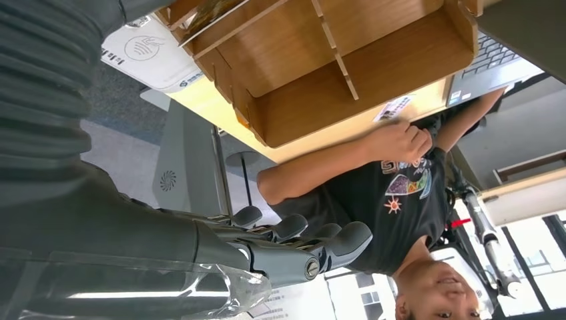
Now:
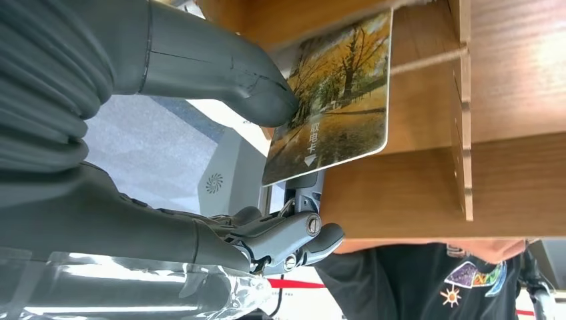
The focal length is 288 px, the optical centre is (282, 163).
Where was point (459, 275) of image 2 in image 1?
[395, 187]
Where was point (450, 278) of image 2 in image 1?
[389, 191]
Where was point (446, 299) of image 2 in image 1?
[390, 208]
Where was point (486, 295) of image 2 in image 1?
[421, 198]
